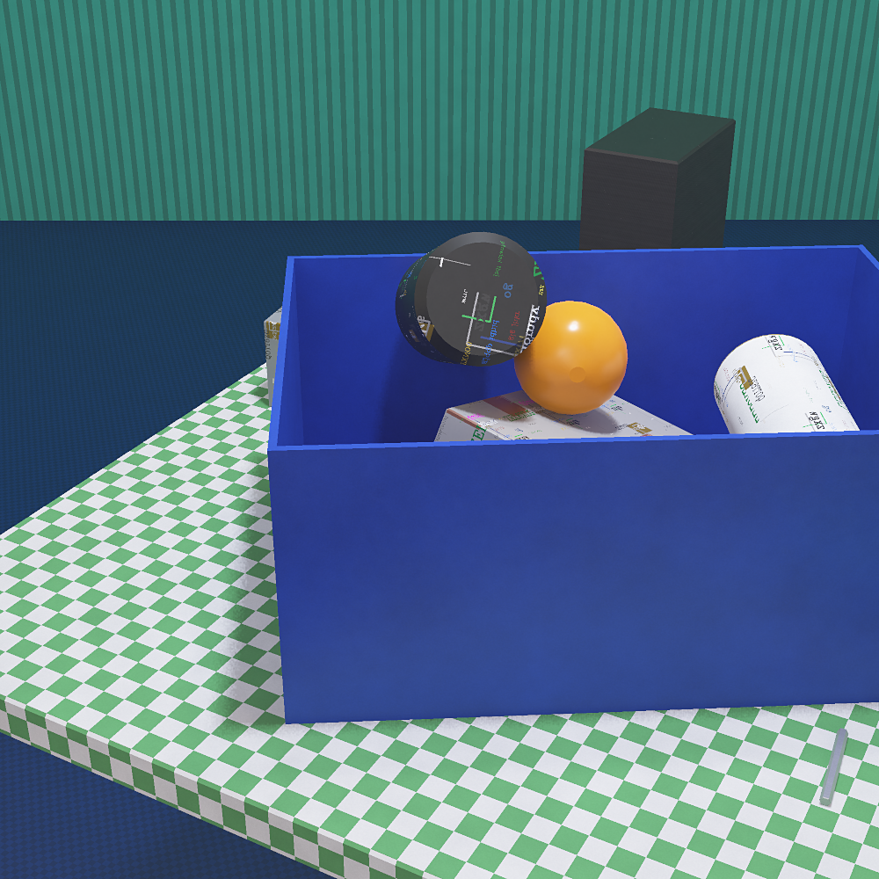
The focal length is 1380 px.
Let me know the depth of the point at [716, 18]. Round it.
It's 137 inches away.

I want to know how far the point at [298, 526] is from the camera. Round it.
Its depth is about 27 inches.

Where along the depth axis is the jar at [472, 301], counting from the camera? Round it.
About 29 inches.

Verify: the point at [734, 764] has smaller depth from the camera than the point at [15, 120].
yes

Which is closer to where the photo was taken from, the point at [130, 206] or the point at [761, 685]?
The point at [761, 685] sits closer.

